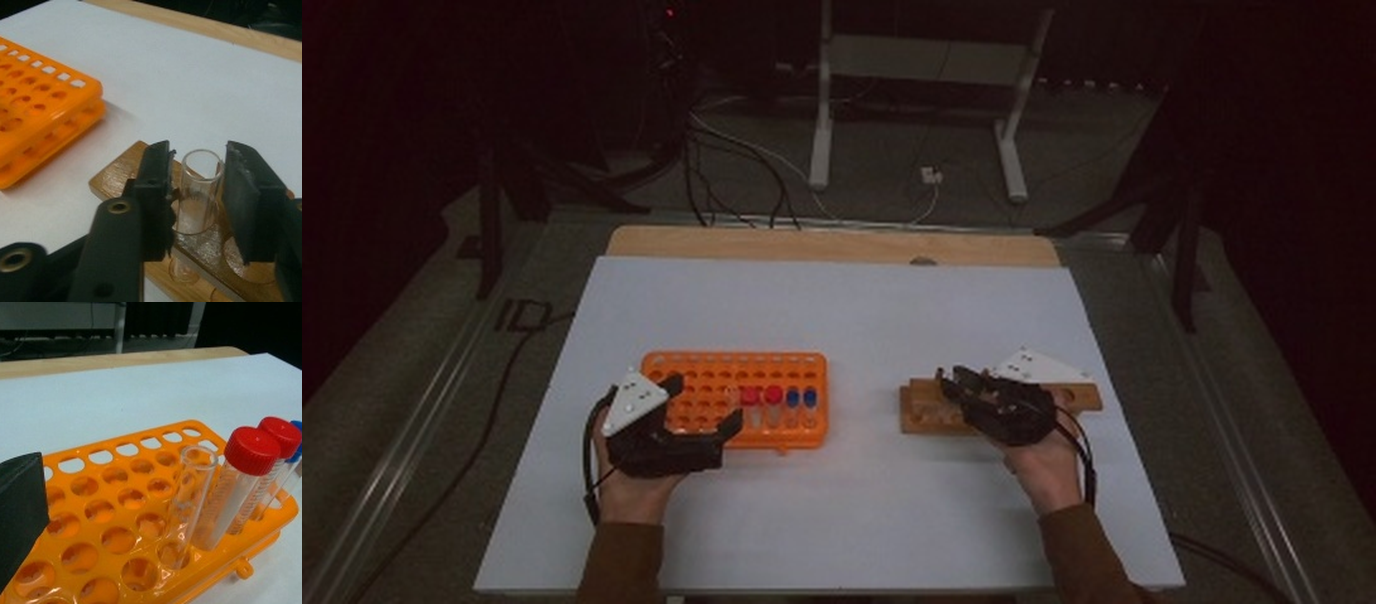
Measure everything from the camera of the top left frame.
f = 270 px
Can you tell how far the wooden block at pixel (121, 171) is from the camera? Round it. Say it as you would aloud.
five inches

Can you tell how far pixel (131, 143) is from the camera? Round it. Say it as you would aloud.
ten inches

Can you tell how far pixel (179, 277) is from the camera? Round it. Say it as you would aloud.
six inches

